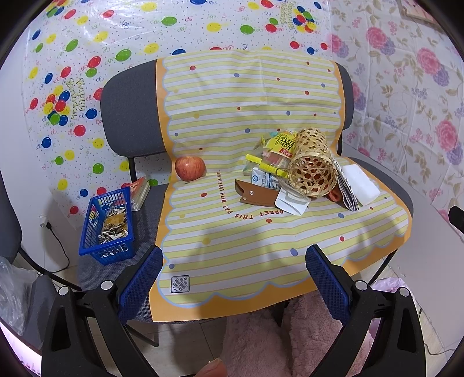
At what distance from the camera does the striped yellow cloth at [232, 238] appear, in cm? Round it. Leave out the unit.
29

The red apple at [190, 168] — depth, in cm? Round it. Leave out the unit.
45

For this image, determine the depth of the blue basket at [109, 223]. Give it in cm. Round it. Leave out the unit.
30

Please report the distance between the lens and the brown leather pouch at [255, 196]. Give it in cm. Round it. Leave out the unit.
35

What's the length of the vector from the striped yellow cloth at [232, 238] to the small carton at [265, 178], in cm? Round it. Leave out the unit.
16

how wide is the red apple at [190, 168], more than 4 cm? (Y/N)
Y.

